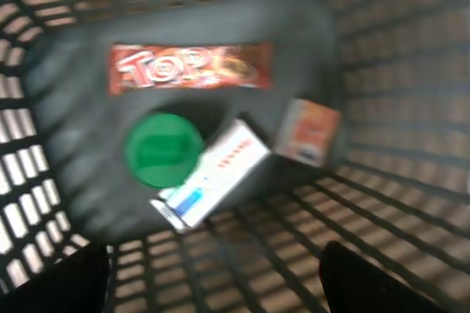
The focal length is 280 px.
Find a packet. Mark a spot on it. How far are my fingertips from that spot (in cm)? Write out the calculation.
Where the fingertips would meet: pixel (210, 256), depth ≈ 9.5 cm
Packet: pixel (147, 66), depth ≈ 28.8 cm
Ahead = object depth − fingertip depth = 28.8 − 9.5 = 19.3 cm
Right of the fingertips ≈ -6.6 cm
Down from the fingertips ≈ -12.6 cm
Total distance = √(ahead² + right² + down²) = √(19.3² + (-6.6)² + (-12.6)²) = 24.0 cm
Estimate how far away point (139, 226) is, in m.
0.331
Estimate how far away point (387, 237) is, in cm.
25.3
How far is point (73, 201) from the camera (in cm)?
30.6
